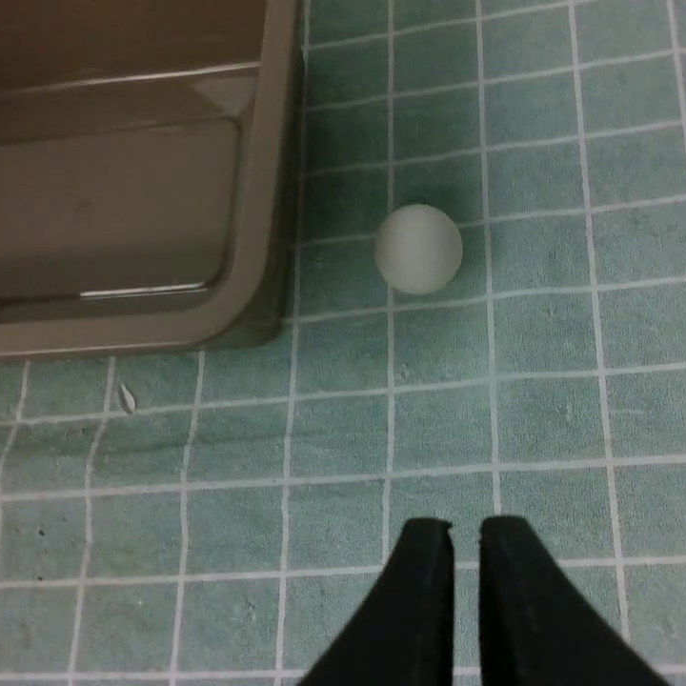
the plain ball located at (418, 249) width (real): 40 mm
